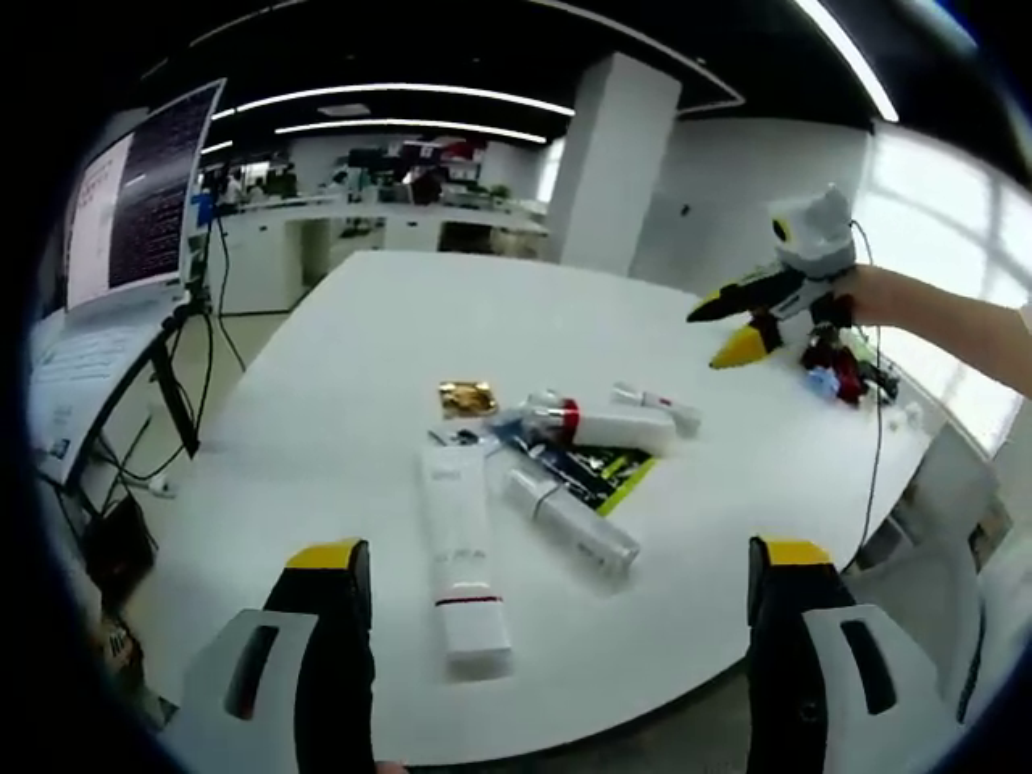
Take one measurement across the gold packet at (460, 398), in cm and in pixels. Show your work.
Real size ≈ 6.2 cm
Opposite edges: (441, 400), (494, 396)
Size in pixels = √((494 - 441)² + (400 - 396)²) = 53 px
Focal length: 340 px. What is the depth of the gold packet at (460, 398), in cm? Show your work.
Distance = focal length × real size / size in pixels = 340 × 6.2 / 53 = 39.8 cm
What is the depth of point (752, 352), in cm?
25.5
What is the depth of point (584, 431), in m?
0.337
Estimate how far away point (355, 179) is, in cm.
356.6
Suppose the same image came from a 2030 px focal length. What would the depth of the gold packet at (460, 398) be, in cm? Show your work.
Distance = focal length × real size / size in pixels = 2030 × 6.2 / 53 = 237.5 cm
